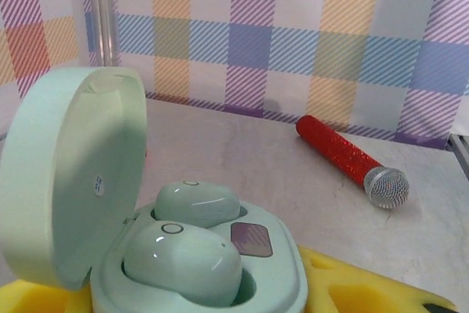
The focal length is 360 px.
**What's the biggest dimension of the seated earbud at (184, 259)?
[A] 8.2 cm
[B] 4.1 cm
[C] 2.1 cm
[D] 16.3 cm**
C

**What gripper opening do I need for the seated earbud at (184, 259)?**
1.2 cm

